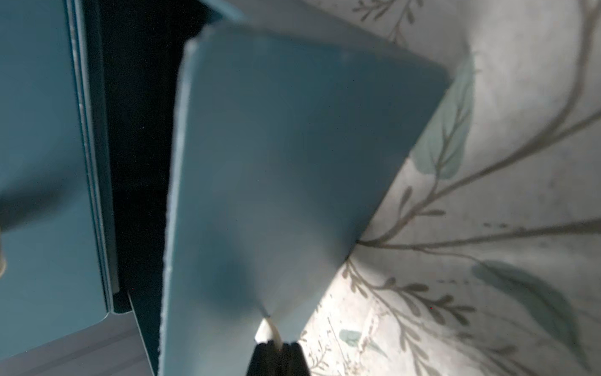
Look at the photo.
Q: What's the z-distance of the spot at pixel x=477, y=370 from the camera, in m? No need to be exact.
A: 0.08 metres
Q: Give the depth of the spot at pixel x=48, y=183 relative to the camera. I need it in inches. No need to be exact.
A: 4 inches
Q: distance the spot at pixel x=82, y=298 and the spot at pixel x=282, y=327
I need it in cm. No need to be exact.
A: 12 centimetres
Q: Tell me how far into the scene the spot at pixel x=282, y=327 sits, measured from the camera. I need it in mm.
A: 115 millimetres
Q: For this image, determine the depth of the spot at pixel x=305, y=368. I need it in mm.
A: 78 millimetres
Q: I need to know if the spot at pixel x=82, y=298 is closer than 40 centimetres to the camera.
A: yes
